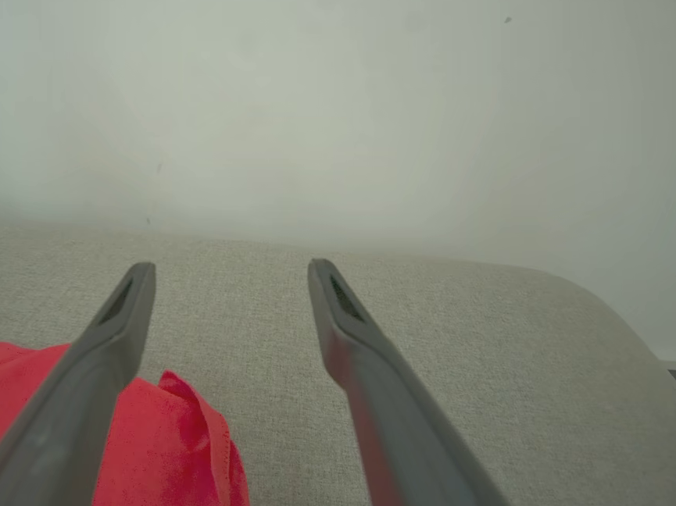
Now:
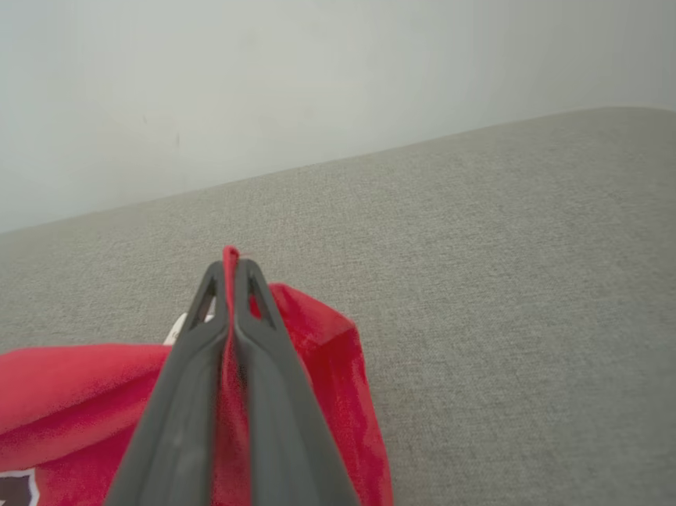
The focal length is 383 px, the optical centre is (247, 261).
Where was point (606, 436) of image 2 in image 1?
out of view
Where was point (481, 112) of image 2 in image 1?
[444, 226]
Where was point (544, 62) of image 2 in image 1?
[508, 203]
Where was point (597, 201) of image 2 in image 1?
[504, 392]
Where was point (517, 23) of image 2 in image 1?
[497, 164]
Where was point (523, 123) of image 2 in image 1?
[473, 268]
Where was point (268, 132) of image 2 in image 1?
[250, 185]
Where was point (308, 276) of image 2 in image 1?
[246, 401]
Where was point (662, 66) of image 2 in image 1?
[603, 234]
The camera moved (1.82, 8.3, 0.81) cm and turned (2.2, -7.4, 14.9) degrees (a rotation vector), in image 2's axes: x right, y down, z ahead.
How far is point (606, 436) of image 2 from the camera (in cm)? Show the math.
Match in image 1: out of view, so can't triangulate
Estimated depth ≈ 13.1 cm
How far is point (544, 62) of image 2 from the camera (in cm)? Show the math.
Match in image 1: (508, 203)
Lens distortion: too large to triangulate
Estimated depth ≈ 43.0 cm
